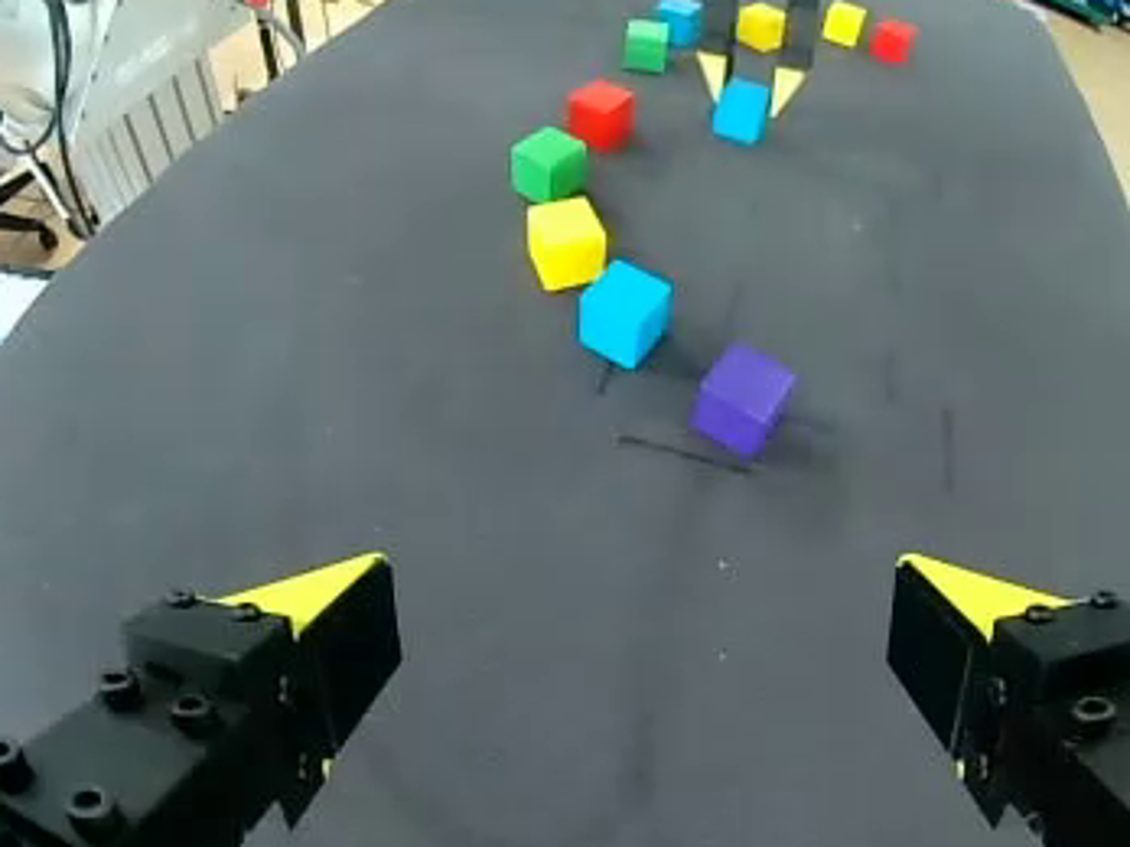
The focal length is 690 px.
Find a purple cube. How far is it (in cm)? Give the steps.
Pixel: (747, 389)
Edges: (719, 441), (761, 357)
Size in the image = √((761 − 719)² + (441 − 357)²) = 94 px
Real size ≈ 3.9 cm
Distance = focal length × real size ÷ size in the image = 690 × 3.9 ÷ 94 = 28.6 cm
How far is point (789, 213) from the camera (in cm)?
39.2
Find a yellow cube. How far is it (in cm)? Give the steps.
Pixel: (565, 236)
Edges: (559, 203), (574, 283)
Size in the image = √((574 − 559)² + (283 − 203)²) = 81 px
Real size ≈ 3.9 cm
Distance = focal length × real size ÷ size in the image = 690 × 3.9 ÷ 81 = 33.2 cm
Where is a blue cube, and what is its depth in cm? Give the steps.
Pixel: (623, 317)
Edges: (602, 357), (644, 272)
Size in the image = √((644 − 602)² + (357 − 272)²) = 95 px
Real size ≈ 4.2 cm
Distance = focal length × real size ÷ size in the image = 690 × 4.2 ÷ 95 = 30.5 cm
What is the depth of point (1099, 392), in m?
0.323
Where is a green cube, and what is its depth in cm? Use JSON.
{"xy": [551, 161], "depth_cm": 36.0}
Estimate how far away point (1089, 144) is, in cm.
50.5
